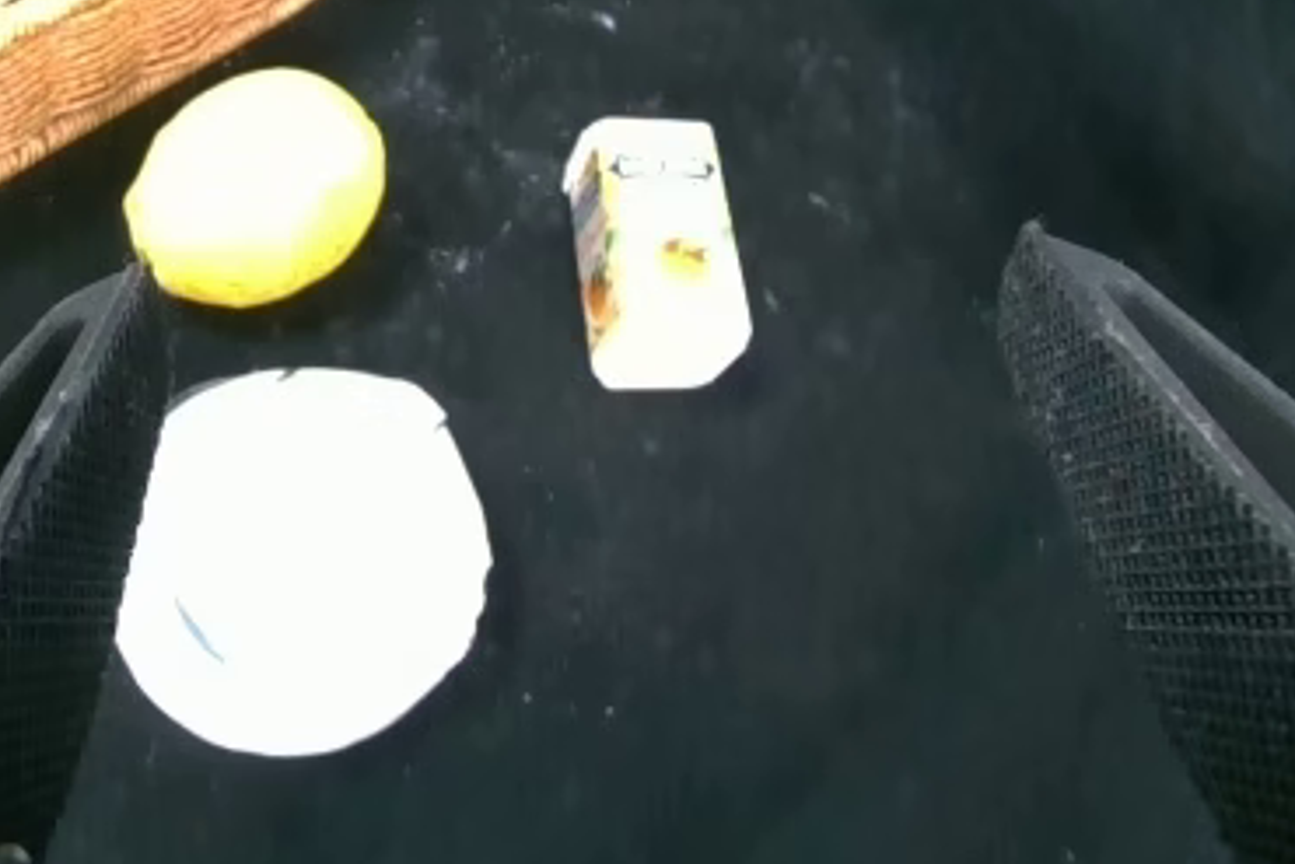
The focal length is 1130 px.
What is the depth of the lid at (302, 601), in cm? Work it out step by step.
Actual size ≈ 10.5 cm
Opposite edges: (272, 755), (349, 371)
Size in the image = √((349 − 272)² + (755 − 371)²) = 392 px
Distance = focal length × actual size ÷ size in the image = 1130 × 10.5 ÷ 392 = 30.3 cm
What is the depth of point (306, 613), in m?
0.305
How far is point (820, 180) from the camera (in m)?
0.425
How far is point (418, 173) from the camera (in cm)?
39.2
